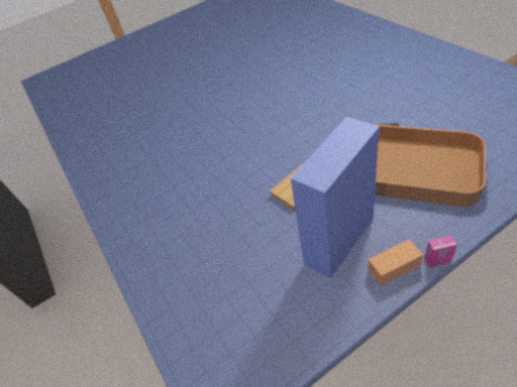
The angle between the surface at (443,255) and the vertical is 0°.
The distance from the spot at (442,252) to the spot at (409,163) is 265 millimeters.
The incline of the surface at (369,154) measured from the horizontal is 90°.
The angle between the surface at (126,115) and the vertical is 90°.
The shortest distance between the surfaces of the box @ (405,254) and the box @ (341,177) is 47 millimeters.
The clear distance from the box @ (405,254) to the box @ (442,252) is 12 millimeters.
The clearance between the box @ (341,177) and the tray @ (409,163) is 45 millimeters.
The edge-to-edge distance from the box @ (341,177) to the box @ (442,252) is 120 millimeters.
